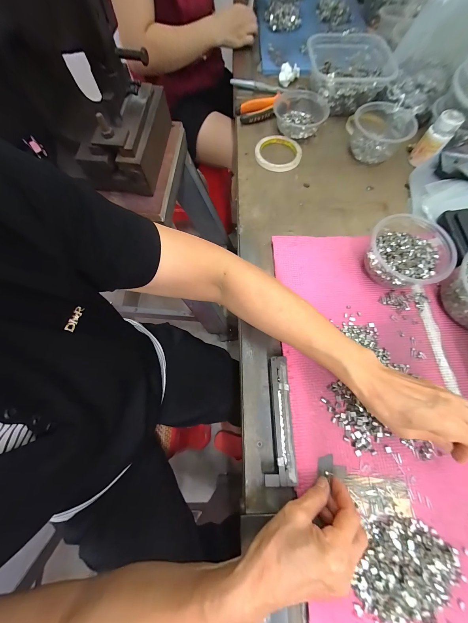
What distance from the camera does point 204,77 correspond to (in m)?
0.644

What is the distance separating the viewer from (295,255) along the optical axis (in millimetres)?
388

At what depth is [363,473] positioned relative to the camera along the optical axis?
0.283m

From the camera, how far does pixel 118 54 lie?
35.6 cm

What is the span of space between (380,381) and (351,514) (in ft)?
0.439

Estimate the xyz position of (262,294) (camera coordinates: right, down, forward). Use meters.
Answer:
(0.035, -0.020, 0.273)

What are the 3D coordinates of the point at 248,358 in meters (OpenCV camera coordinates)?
(0.022, 0.071, 0.342)

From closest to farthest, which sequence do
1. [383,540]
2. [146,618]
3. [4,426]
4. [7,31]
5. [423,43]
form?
[4,426] < [146,618] < [383,540] < [7,31] < [423,43]

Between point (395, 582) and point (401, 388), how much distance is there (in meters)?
0.202

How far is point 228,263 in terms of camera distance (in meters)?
0.277

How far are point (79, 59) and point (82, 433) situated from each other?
58.6 centimetres

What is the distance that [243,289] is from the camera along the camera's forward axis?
0.273 metres

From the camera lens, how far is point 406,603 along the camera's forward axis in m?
0.231

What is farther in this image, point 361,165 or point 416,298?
point 361,165

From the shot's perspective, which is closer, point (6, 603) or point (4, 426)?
point (4, 426)

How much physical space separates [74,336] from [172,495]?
42.6 cm

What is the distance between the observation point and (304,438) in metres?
0.297

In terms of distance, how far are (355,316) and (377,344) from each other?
50 mm

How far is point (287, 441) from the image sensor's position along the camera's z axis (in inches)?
10.94

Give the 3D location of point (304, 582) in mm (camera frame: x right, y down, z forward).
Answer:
(60, 231, 193)

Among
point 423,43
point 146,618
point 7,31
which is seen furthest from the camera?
point 423,43

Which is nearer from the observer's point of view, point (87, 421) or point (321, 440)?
point (87, 421)

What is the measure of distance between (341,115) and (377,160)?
0.157m
